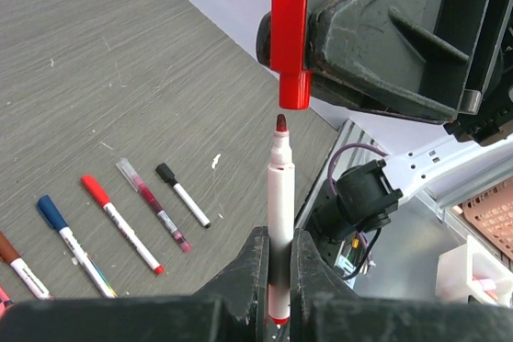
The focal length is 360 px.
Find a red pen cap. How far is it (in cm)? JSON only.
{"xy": [89, 182], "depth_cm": 41.0}
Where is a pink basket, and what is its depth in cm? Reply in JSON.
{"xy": [509, 212], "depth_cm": 79.7}
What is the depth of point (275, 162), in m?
0.12
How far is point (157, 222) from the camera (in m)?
0.44
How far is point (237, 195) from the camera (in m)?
0.53
